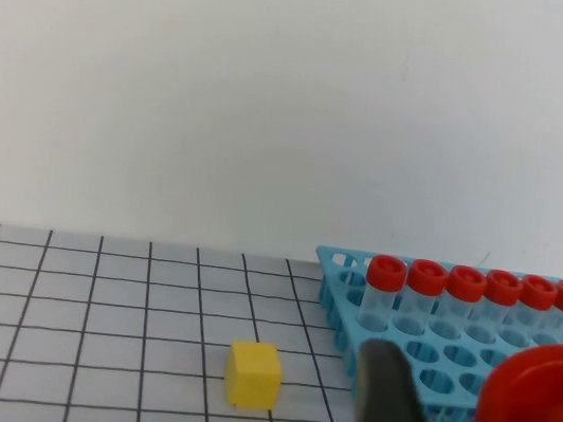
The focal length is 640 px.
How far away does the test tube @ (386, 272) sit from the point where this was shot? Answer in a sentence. That's 50.0 centimetres.
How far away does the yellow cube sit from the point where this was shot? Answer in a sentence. That's 48.4 centimetres.
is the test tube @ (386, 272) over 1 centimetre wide Yes
